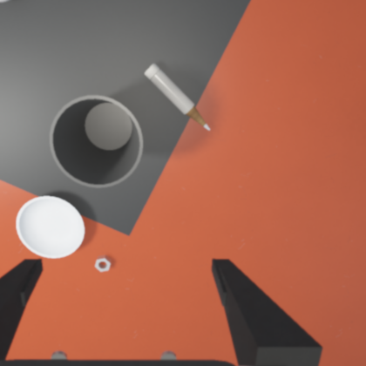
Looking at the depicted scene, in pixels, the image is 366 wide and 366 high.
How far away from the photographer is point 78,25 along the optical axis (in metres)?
0.381

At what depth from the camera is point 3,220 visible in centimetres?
44.8

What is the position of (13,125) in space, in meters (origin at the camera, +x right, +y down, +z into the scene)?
(-0.206, -0.070, 0.409)

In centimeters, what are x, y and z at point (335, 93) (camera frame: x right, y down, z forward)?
(17.4, -10.3, 42.8)

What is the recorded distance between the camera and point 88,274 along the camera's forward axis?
0.484m

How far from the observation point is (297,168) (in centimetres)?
45.4

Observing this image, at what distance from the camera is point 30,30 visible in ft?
1.241

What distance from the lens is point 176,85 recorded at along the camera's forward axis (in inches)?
15.79

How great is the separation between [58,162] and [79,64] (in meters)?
0.132

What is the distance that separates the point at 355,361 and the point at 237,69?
477 millimetres

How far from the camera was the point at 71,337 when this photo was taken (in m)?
0.518

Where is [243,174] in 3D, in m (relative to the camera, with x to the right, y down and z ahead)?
(0.076, -0.010, 0.452)

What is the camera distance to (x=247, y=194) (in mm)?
461

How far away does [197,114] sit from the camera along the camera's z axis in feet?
1.347
